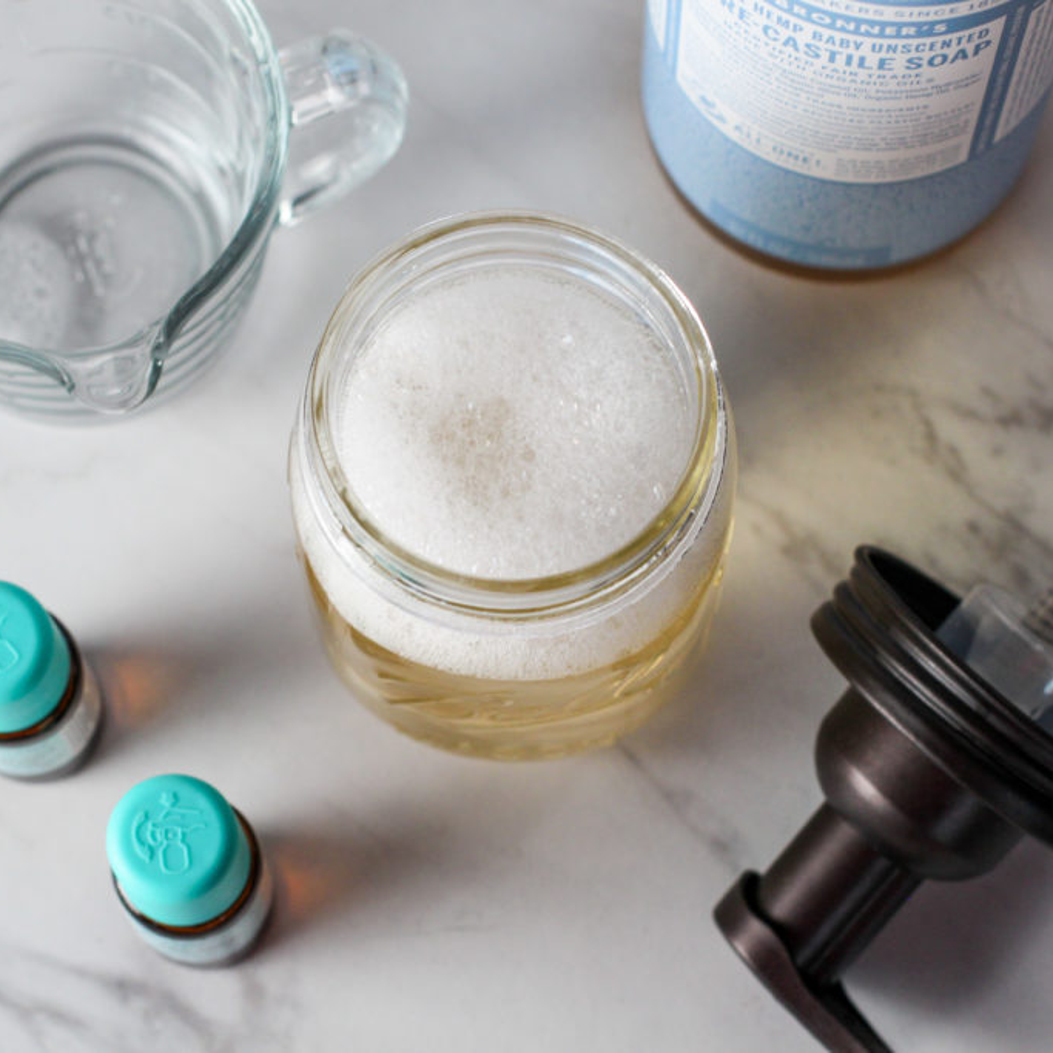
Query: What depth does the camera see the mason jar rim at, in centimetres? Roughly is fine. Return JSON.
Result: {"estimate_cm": 39}
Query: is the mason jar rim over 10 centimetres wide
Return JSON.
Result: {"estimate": false}
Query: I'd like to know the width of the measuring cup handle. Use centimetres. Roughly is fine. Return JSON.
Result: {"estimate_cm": 2}
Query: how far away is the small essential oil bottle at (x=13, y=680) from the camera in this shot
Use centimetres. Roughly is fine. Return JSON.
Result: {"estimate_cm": 43}
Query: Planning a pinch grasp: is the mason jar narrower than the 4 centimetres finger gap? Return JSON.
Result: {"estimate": false}
